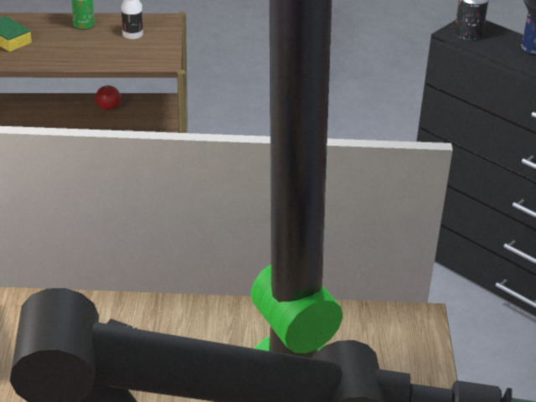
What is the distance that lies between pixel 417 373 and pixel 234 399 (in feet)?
1.457

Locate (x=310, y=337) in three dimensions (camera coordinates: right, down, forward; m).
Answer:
(0.057, 0.185, 1.468)

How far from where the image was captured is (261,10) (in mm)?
4384

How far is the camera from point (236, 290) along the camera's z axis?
76.78 inches

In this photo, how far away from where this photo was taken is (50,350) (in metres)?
1.093

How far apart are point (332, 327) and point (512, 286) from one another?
161.5cm

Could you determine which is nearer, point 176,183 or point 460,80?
point 176,183

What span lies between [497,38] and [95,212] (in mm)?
1372

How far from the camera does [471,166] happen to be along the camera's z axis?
2.893 meters

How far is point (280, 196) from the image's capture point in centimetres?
134.2

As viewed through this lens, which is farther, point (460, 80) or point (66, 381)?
point (460, 80)

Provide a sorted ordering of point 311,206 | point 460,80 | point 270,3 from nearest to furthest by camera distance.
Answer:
point 270,3 < point 311,206 < point 460,80

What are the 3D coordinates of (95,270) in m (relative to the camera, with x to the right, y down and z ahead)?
(-0.307, 0.123, 1.928)

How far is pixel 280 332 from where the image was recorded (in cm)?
145.0

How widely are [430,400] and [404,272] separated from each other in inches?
25.10

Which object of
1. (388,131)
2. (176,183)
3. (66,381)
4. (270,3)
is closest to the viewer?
(66,381)

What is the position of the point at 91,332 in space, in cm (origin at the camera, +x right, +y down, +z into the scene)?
(-18.6, 13.8, 114.8)

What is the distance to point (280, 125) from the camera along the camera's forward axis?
1.277m

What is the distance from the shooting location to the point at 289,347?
4.780 ft

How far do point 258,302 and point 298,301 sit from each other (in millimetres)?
77

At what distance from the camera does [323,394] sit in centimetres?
126.4

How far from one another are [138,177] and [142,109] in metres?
1.074
